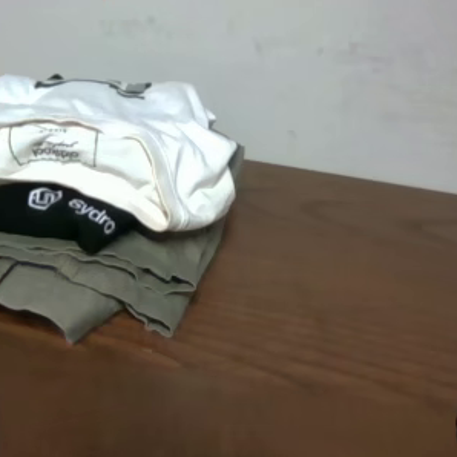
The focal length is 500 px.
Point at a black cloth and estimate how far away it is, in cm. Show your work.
Position in the image: (43, 210)
Opposite edges: (16, 234), (27, 183)
Span in pixels = √((27 - 16)² + (234 - 183)²) = 52 px
Real span ≈ 3.5 cm
Depth = focal length × real span / span in pixels = 500 × 3.5 / 52 = 33.7 cm
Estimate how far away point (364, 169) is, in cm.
60.8
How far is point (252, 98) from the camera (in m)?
0.58
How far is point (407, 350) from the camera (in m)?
0.36
